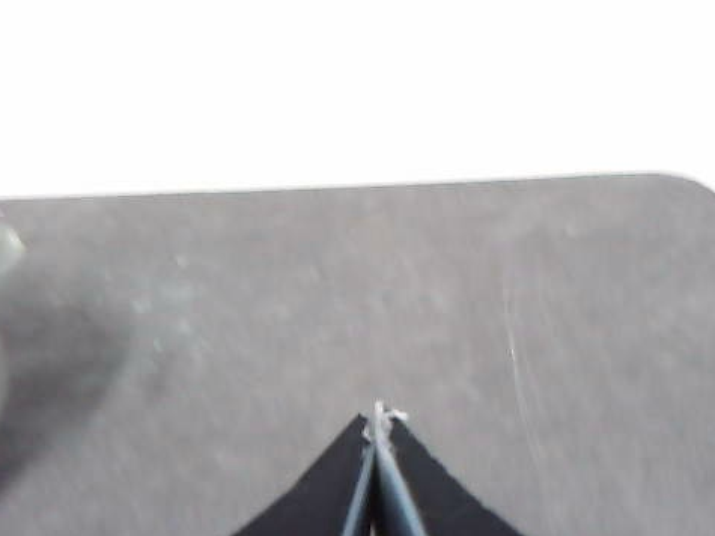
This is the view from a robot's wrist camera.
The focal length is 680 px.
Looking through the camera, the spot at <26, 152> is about 74.2 centimetres away.
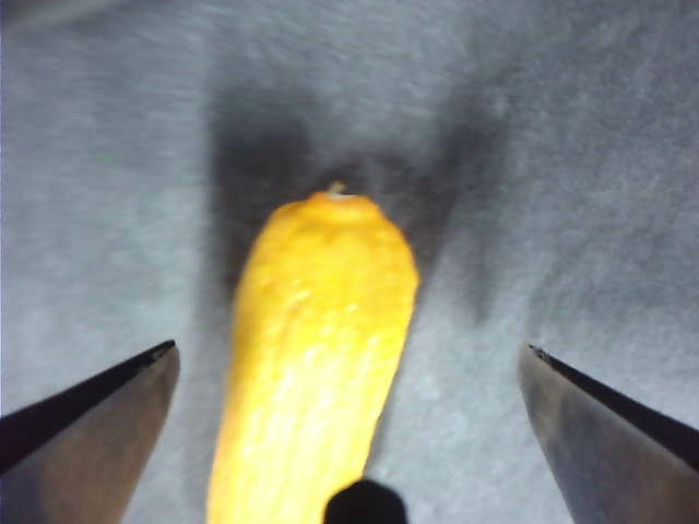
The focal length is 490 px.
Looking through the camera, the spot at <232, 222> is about 14.6 centimetres away.
